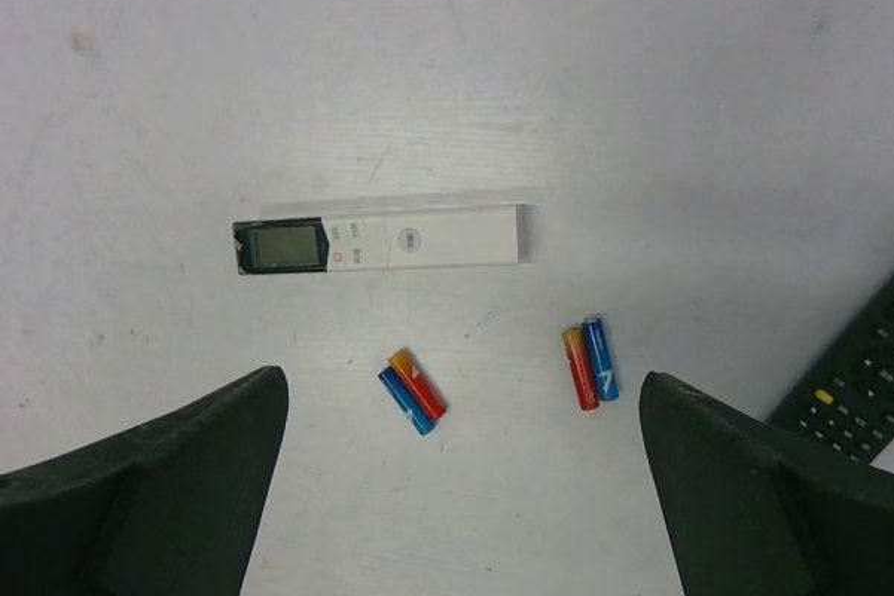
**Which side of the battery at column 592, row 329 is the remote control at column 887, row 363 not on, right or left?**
left

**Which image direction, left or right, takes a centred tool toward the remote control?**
right

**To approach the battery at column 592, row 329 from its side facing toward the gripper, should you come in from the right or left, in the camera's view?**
left

